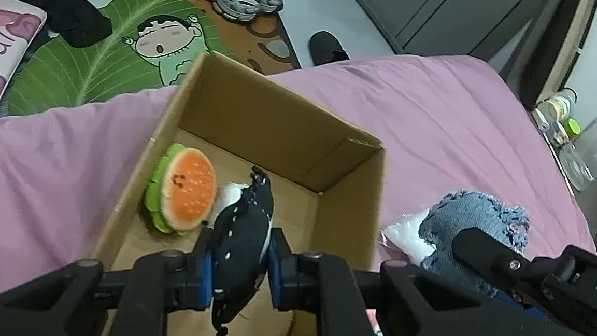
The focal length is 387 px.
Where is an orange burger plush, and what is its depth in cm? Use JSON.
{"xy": [185, 191], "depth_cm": 25.4}
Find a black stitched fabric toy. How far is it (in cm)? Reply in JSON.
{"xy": [243, 235], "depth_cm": 12.9}
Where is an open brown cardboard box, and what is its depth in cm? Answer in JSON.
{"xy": [351, 214], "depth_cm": 27.3}
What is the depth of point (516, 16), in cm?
93.3
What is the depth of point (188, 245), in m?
0.280
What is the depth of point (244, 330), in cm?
25.8
